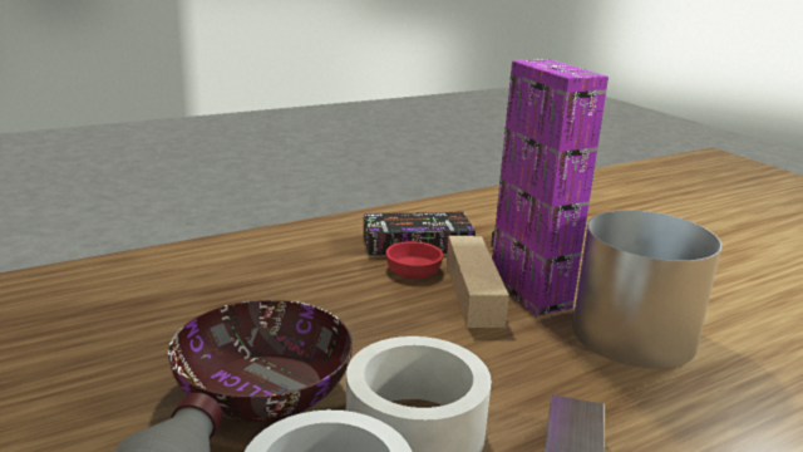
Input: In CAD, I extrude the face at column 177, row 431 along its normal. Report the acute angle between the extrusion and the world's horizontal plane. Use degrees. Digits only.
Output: 63
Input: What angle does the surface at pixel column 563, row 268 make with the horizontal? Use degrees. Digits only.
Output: 90
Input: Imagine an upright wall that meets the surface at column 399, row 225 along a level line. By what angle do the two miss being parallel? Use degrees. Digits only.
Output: 90
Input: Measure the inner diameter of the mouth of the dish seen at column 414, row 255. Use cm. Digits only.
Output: 5
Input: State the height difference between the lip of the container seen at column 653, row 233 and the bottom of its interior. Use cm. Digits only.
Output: 10
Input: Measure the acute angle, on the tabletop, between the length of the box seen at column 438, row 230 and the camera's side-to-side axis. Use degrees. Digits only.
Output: 9
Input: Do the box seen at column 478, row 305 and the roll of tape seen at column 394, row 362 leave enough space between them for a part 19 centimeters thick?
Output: No
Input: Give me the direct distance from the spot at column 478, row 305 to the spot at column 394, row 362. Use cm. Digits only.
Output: 14
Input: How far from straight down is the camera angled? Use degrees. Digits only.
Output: 68
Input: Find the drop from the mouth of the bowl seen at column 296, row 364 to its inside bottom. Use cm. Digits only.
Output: 4
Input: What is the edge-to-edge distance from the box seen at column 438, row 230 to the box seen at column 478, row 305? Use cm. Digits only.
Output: 3
